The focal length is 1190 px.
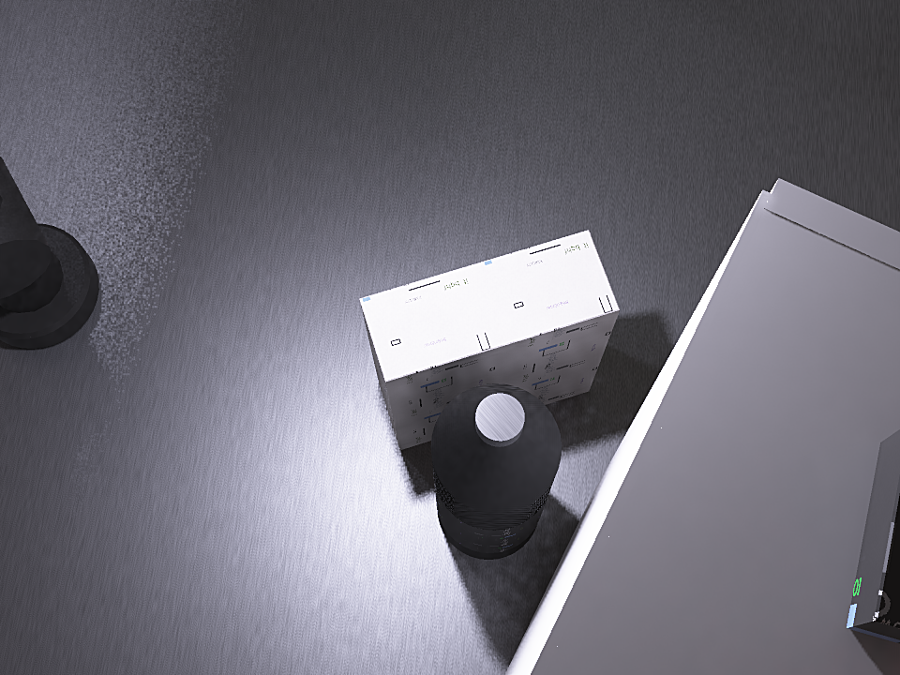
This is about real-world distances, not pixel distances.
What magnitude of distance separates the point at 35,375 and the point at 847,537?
822 mm

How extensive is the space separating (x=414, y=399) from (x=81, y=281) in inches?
13.74

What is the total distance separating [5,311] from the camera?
104.1cm

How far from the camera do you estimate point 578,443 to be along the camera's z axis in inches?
40.76

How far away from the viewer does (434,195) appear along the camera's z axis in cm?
111.1

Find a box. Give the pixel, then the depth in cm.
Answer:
[491, 331], 84.2 cm

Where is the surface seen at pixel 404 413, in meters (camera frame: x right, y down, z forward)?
(-0.035, 0.060, 0.926)

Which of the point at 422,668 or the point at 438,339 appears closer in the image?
the point at 438,339

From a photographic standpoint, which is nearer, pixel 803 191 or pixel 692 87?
pixel 803 191

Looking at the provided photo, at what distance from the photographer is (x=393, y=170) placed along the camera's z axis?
1120mm

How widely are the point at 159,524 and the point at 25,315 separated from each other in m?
0.219

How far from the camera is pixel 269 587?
0.998 m

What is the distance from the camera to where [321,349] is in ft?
3.492

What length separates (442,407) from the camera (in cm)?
94.3

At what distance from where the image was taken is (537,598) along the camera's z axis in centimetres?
99.4

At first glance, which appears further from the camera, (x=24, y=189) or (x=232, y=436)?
(x=24, y=189)

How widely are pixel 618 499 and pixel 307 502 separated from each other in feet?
2.085

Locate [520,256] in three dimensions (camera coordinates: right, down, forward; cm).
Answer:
(5.1, -5.9, 86.0)
